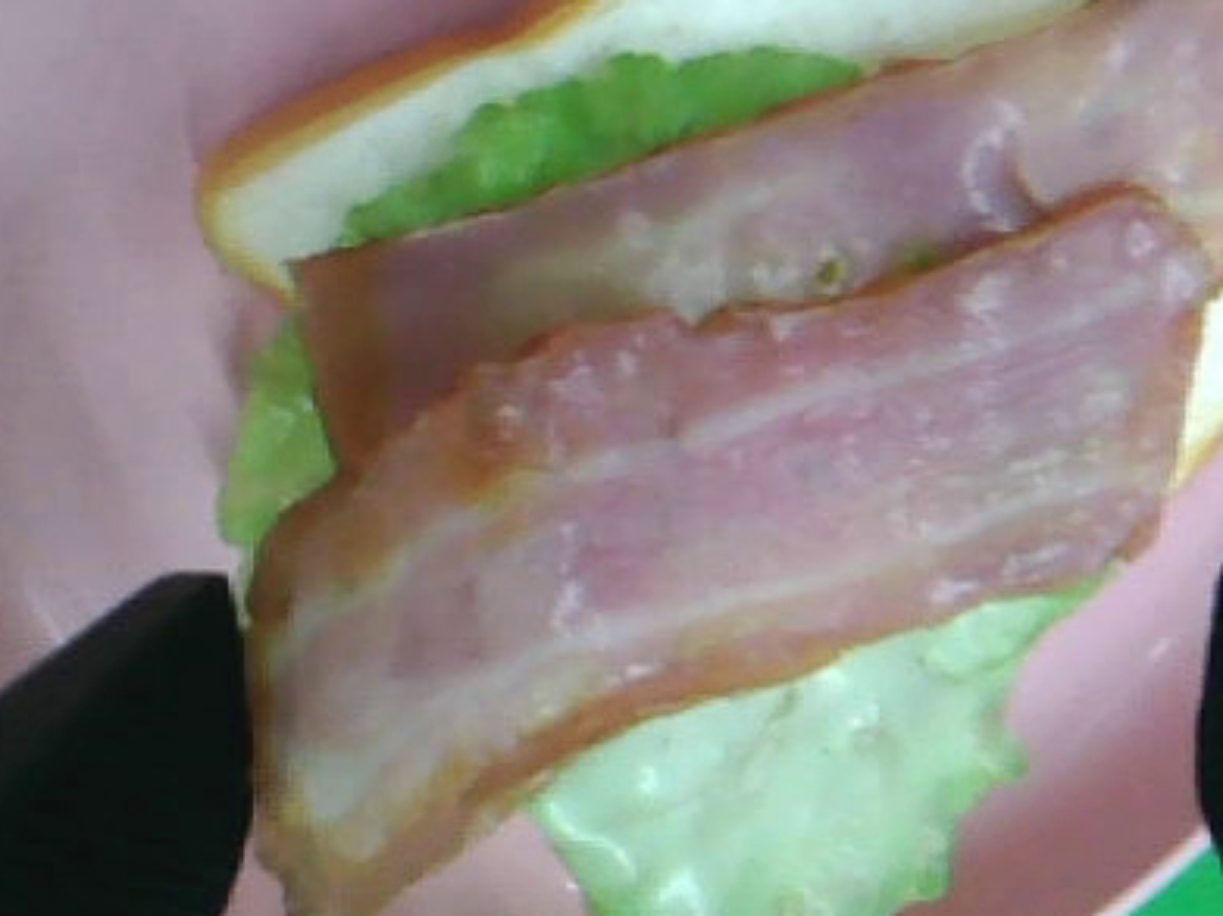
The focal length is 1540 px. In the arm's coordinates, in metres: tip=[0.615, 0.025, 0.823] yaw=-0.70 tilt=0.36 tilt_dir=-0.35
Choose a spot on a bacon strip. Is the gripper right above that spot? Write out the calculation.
Bacon strip: pixel (649, 517)
Going straight down, the gripper lands at: (586, 494)
Error right in the image ≈ 0.007 m
Error up in the image ≈ -0.004 m
Image right, in the arm's axes = (cos(yaw), sin(yaw)) = (cos(-0.70), sin(-0.70)) = (0.765, -0.644)
Image up, in the arm's axes = (-sin(yaw), cos(yaw)) = (0.644, 0.765)
Move = error right × image right + error up × image up = 0.007 × (0.765, -0.644) + (-0.004) × (0.644, 0.765) = (0.003, -0.008) m
New position = tip + move = (0.615, 0.025) + (0.003, -0.008) = (0.618, 0.017) m
Distance to move = √(0.003² + (-0.008)²) = 0.009 m
Lined up (within 0.02 m)? 0.009 < 0.02, so yes
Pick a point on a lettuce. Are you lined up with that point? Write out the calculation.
Lettuce: pixel (752, 830)
Going straight down, the gripper lands at: (586, 494)
Error right in the image ≈ 0.022 m
Error up in the image ≈ -0.046 m
Image right, in the arm's axes = (cos(yaw), sin(yaw)) = (cos(-0.70), sin(-0.70)) = (0.765, -0.644)
Image up, in the arm's axes = (-sin(yaw), cos(yaw)) = (0.644, 0.765)
Move = error right × image right + error up × image up = 0.022 × (0.765, -0.644) + (-0.046) × (0.644, 0.765) = (-0.013, -0.049) m
New position = tip + move = (0.615, 0.025) + (-0.013, -0.049) = (0.602, -0.024) m
Distance to move = √((-0.013)² + (-0.049)²) = 0.051 m
Lined up (within 0.02 m)? 0.051 ≥ 0.02, so no
